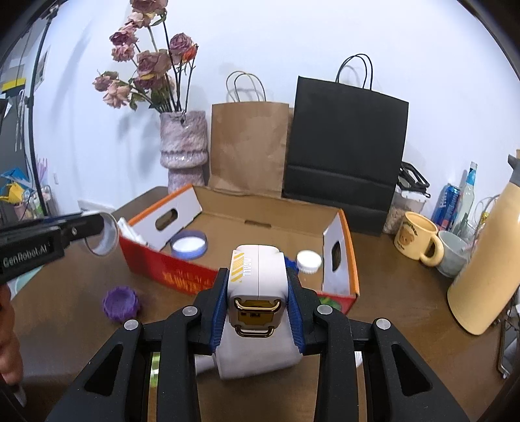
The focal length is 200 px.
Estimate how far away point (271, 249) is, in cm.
12.4
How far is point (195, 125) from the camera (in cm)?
42.7
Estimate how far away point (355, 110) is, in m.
0.32
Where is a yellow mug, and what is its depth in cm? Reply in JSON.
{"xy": [416, 240], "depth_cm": 31.8}
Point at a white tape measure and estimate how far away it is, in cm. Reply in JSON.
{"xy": [257, 286], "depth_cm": 9.9}
